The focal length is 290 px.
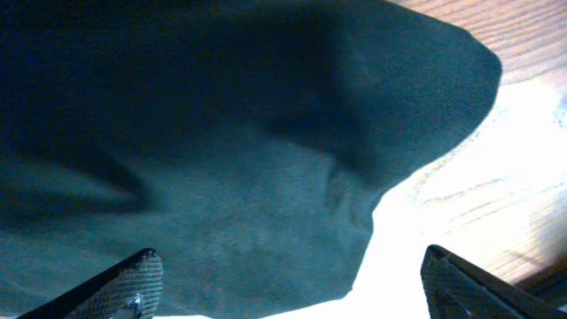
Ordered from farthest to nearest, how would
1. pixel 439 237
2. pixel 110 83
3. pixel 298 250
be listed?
pixel 439 237 → pixel 298 250 → pixel 110 83

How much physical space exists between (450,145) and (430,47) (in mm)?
73

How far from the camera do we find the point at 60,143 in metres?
0.14

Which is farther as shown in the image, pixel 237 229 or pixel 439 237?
pixel 439 237

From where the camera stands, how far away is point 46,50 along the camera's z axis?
132 millimetres

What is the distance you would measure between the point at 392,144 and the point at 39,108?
19.8 centimetres

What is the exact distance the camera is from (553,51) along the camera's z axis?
207 millimetres

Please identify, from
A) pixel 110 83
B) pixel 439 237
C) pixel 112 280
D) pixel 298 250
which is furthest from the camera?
pixel 439 237

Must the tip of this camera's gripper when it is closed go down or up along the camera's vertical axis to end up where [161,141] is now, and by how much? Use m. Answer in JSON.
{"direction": "up", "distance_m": 0.044}

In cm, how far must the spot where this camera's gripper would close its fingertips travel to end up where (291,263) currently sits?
11.9

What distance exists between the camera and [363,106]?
17.8 cm

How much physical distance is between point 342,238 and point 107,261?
0.15 metres

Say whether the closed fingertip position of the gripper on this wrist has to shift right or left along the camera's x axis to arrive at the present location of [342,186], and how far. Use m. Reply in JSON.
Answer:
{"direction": "right", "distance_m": 0.040}

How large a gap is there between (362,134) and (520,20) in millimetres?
134

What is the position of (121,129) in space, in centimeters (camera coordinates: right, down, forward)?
(-8.6, -1.6, 15.0)

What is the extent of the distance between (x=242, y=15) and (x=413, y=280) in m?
0.24

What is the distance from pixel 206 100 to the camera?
15.7cm

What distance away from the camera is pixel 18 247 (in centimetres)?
15.5

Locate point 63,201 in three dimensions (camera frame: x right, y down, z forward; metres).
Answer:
(-0.120, 0.023, 0.154)

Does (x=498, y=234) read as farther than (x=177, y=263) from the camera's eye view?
Yes

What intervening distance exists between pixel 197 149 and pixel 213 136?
0.47 inches

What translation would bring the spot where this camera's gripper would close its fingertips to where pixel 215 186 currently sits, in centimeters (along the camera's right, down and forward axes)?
(-4.1, -1.8, 7.9)

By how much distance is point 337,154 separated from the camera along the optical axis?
0.19 m

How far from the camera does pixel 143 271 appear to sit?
0.09 meters

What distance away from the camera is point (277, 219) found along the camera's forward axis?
7.57 inches

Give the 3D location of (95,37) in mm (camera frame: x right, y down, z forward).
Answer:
(-90, -58, 135)

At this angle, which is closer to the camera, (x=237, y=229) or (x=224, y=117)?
(x=224, y=117)
